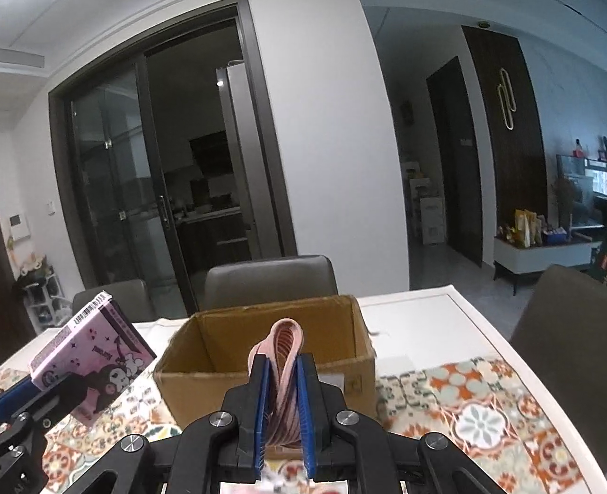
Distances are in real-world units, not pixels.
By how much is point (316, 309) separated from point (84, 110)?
2.13 meters

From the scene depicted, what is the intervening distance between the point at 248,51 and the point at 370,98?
66.6 cm

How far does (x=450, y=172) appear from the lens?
2.99 meters

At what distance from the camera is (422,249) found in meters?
3.28

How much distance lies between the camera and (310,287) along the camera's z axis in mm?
728

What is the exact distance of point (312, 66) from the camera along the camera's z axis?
4.150 ft

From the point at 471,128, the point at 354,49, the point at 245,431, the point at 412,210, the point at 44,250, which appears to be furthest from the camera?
the point at 412,210

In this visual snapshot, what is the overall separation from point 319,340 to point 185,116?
3717mm

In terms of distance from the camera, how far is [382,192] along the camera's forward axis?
4.626 feet

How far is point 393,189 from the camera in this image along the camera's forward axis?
4.605ft

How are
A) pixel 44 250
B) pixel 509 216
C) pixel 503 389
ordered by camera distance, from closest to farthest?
pixel 503 389 → pixel 44 250 → pixel 509 216

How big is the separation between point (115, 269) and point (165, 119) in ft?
7.98

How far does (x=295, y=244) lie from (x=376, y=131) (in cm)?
71.0

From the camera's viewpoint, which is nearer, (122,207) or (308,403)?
(308,403)

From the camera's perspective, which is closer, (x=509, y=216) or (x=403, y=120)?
(x=509, y=216)

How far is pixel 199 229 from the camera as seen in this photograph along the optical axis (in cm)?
349.0

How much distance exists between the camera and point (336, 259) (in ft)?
4.96

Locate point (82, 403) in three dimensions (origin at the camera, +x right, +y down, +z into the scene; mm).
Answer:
(-127, 86, 113)

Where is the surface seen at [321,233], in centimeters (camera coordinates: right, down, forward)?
(9.4, -7.0, 148.1)

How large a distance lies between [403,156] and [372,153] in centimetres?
262.0

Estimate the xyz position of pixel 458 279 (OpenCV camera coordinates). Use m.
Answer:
(1.400, 0.249, 2.362)

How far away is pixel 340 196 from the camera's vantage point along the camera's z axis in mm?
1428

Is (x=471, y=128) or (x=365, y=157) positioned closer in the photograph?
(x=365, y=157)
